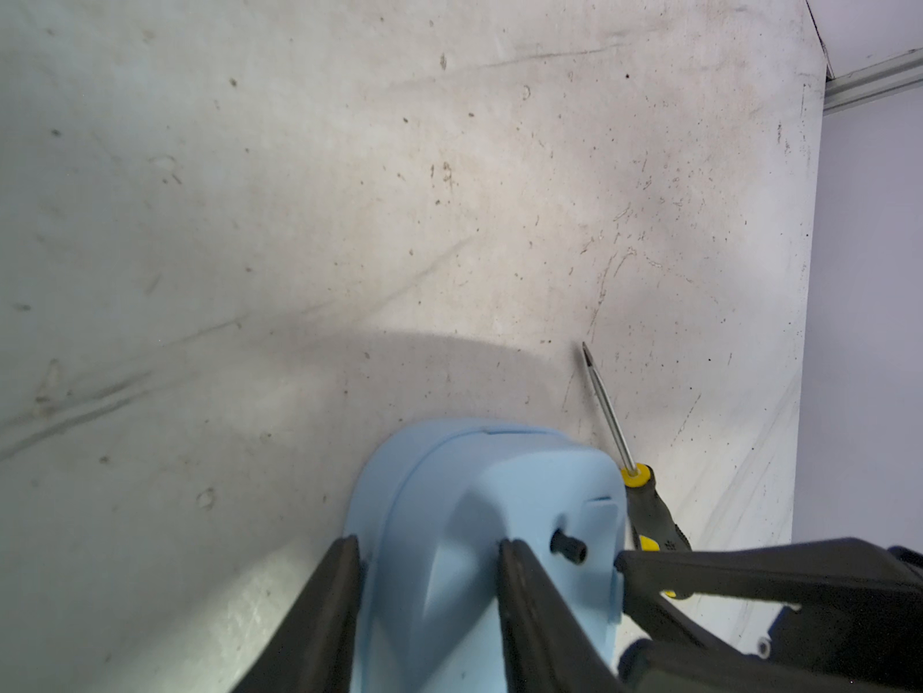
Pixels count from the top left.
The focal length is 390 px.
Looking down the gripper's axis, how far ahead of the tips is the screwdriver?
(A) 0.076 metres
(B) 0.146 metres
(A) 0.076 metres
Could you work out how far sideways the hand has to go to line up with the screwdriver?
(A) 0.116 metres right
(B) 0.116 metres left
(A) 0.116 metres right
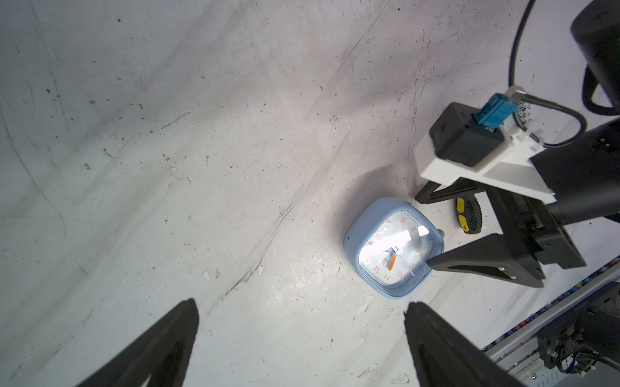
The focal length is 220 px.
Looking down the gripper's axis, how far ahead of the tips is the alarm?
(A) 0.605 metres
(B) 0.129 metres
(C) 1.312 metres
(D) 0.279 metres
(B) 0.129 metres
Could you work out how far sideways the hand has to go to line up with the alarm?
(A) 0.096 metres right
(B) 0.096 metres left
(A) 0.096 metres right
